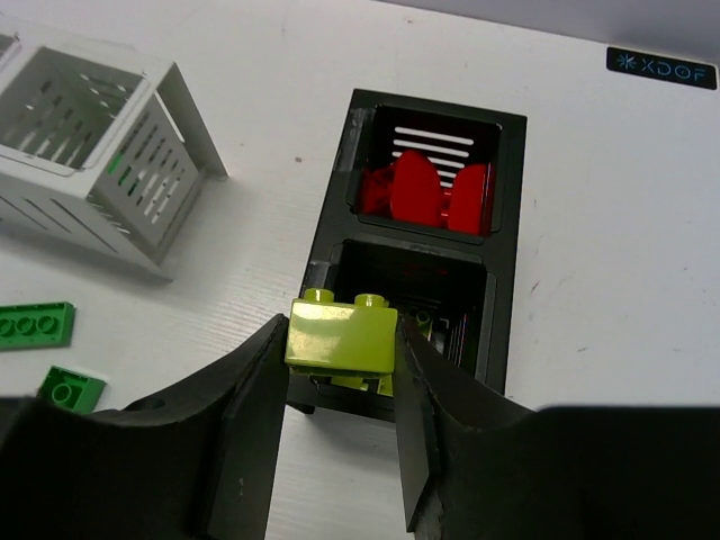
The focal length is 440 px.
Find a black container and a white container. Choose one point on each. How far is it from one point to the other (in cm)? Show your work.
Black container: pixel (453, 276), depth: about 24.8 cm
White container: pixel (108, 154), depth: about 25.1 cm
Gap across the image: about 20.9 cm
Depth gap = 25.1 - 24.8 = 0.3 cm
Total distance = sqrt(gap across the image^2 + depth gap^2) = sqrt(20.9^2 + 0.3^2) = 20.9 cm
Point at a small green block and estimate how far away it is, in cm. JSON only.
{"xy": [34, 325], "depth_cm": 33.8}
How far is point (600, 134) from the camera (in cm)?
41.9
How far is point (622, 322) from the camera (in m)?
0.354
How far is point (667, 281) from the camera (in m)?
0.366
